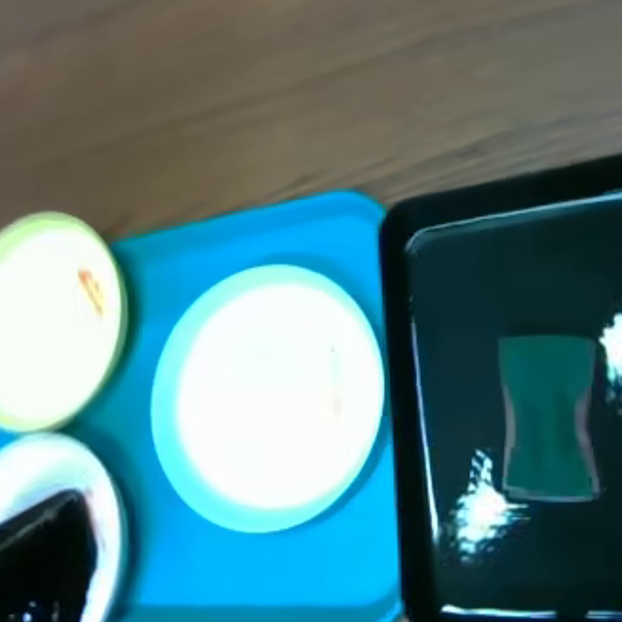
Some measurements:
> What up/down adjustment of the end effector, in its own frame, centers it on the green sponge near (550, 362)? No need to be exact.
12 cm down
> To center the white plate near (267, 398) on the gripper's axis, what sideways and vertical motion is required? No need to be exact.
8 cm to the left, then 18 cm down
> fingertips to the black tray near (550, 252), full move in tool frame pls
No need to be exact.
12 cm to the right, then 7 cm down, then 31 cm forward
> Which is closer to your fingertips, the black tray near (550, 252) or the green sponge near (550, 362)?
the green sponge
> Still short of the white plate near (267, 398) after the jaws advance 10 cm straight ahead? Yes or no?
yes
